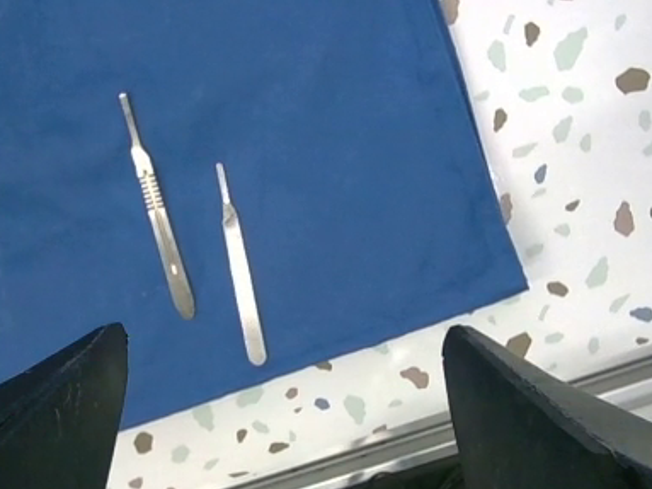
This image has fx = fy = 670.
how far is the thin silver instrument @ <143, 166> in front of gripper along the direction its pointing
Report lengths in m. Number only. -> 0.199
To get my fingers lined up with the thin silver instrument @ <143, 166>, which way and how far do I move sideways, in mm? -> left 81
